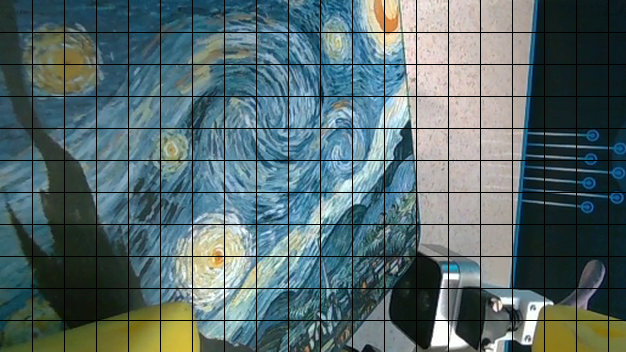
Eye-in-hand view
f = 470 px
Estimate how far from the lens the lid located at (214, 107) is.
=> 109 millimetres.
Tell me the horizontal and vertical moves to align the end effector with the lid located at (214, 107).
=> 35 millimetres left and 33 millimetres up.
